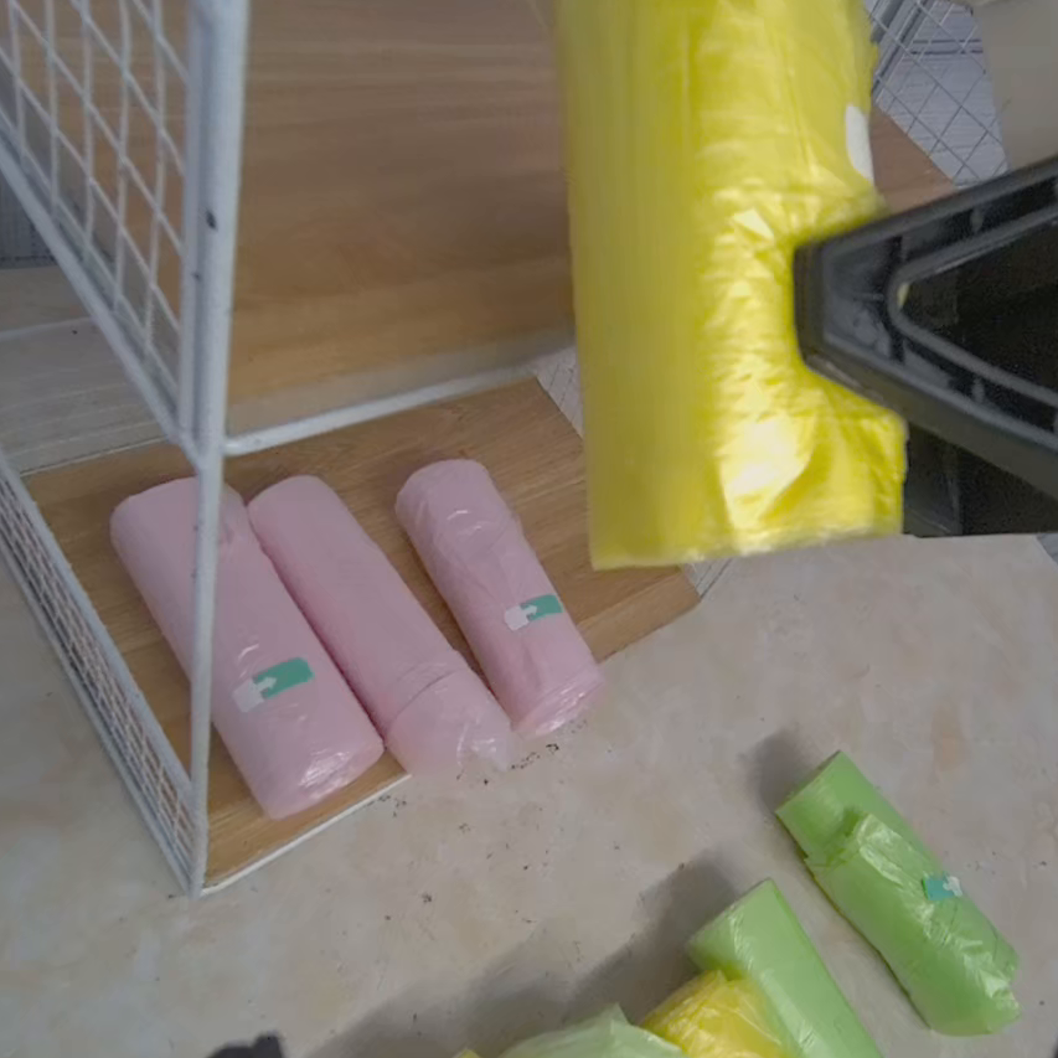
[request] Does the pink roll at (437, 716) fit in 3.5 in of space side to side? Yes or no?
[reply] Yes
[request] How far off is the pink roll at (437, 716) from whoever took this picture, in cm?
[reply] 33.0
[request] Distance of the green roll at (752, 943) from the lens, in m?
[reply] 0.365
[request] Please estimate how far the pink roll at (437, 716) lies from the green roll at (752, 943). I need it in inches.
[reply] 6.5
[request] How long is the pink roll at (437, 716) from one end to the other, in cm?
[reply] 14.1
